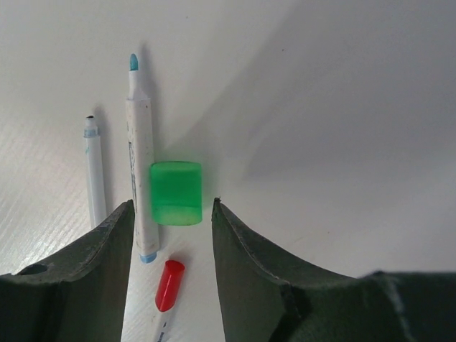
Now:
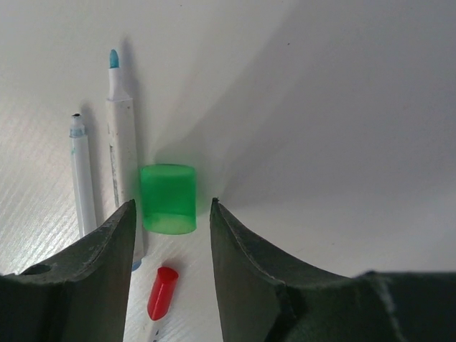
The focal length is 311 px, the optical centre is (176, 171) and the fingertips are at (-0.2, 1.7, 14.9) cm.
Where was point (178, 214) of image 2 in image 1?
[186, 206]
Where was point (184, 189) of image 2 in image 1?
[191, 183]
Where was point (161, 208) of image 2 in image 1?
[169, 201]
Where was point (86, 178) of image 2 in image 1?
[99, 175]
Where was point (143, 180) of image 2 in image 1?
[153, 176]
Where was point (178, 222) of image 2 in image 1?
[186, 214]
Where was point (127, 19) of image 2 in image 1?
[144, 25]
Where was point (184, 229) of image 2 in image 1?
[192, 220]
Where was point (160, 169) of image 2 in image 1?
[168, 165]
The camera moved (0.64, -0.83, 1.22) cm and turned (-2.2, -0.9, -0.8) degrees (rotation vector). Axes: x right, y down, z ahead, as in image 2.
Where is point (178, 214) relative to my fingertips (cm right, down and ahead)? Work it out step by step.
Match in image 1: (186, 206)
Lens distortion: small
With the camera's turn undone = (186, 206) rotated by (2.2, 0.9, 0.8) degrees = (190, 194)
Disparity in y = 194 − 214 = -20 px
Pixels from centre = 194 − 171 = 23 px
Depth = (focal length × move down − pixels from centre × move ahead) / disparity = (311 × (-0.83) − 23 × 1.22) / (-20) = (-258.13 − 28.06) / (-20) = -286.19 / (-20) = 14.3 cm
Right of the camera = (x − centre x) × depth / focal length = (178 − 176) × 14.3 / 311 = 0.1 cm
Down from the camera = (y − centre y) × depth / focal length = (214 − 171) × 14.3 / 311 = 2.0 cm
From the fingertips = (right, down, depth) − fingertips = (0.1, 2.0, 14.3) − (-0.2, 1.7, 14.9) = (0.3, 0.3, -0.6) cm
Would closing now pinch that exact spot? yes
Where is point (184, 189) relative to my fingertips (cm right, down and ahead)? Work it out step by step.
Match in image 1: (191, 183)
Lens distortion: small
With the camera's turn undone = (191, 183) rotated by (2.2, 0.9, 0.8) degrees = (196, 171)
Disparity in y = 171 − 189 = -18 px
Pixels from centre = 171 − 171 = 0 px
Depth = (focal length × move down − pixels from centre × move ahead) / disparity = (311 × (-0.83) − 0 × 1.22) / (-18) = (-258.13 − 0) / (-18) = -258.13 / (-18) = 14.3 cm
Right of the camera = (x − centre x) × depth / focal length = (184 − 176) × 14.3 / 311 = 0.4 cm
Down from the camera = (y − centre y) × depth / focal length = (189 − 171) × 14.3 / 311 = 0.8 cm
From the fingertips = (right, down, depth) − fingertips = (0.4, 0.8, 14.3) − (-0.2, 1.7, 14.9) = (0.6, -0.9, -0.6) cm
Would closing now pinch that exact spot? maybe
